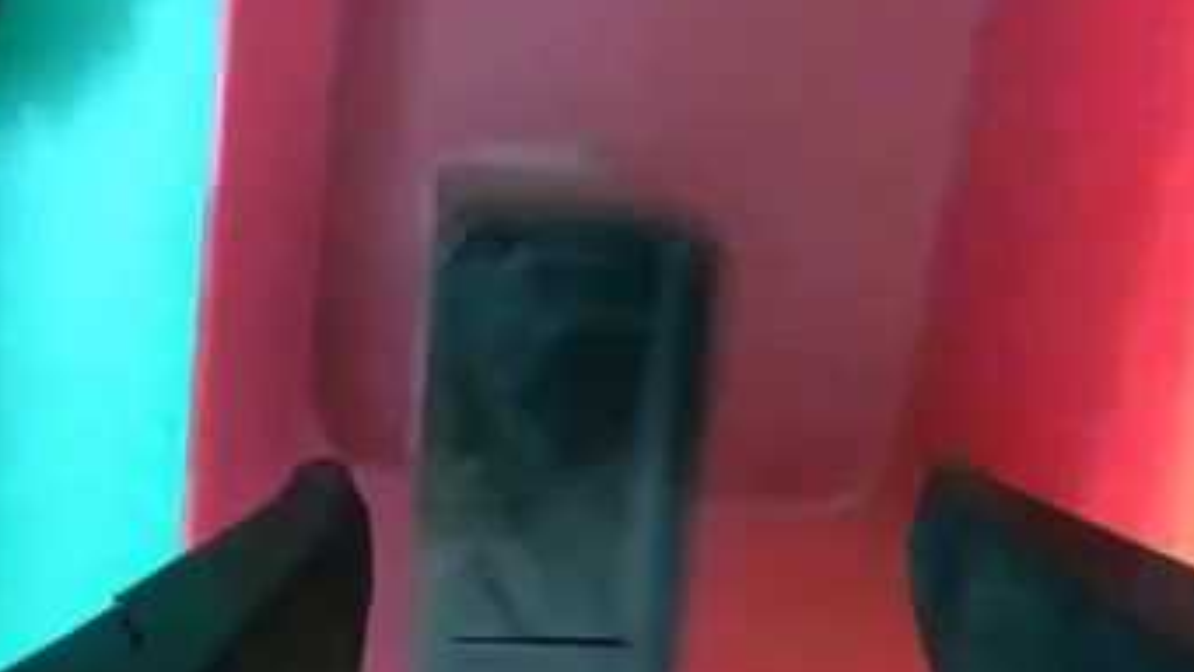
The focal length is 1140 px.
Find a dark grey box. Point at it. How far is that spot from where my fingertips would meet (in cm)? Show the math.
Where the fingertips would meet: at (637, 520), depth ≈ 11.0 cm
Dark grey box: at (558, 470), depth ≈ 12.5 cm
Forward = object depth − fingertip depth = 12.5 − 11.0 = 1.5 cm
Right of the fingertips ≈ -0.7 cm
Down from the fingertips ≈ -0.3 cm
Total distance = √(forward² + right² + down²) = √(1.5² + (-0.7)² + (-0.3)²) = 1.7 cm
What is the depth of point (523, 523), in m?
0.126
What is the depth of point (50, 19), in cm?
18.9
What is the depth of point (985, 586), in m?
0.089
